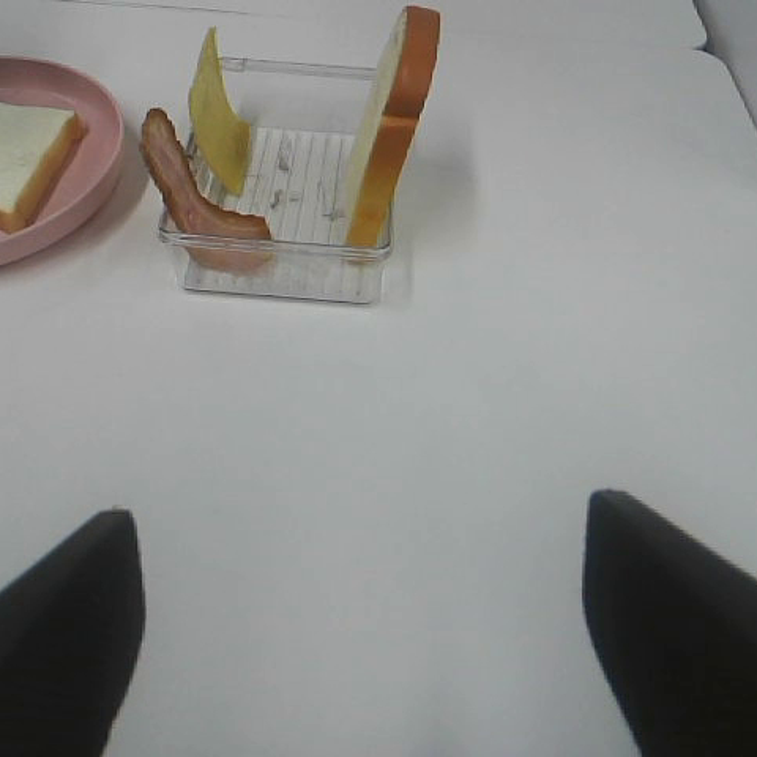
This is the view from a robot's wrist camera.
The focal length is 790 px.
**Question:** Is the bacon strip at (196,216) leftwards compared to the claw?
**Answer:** yes

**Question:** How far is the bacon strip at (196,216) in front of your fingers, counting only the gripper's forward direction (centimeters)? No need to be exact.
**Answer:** Around 36 centimetres to go.

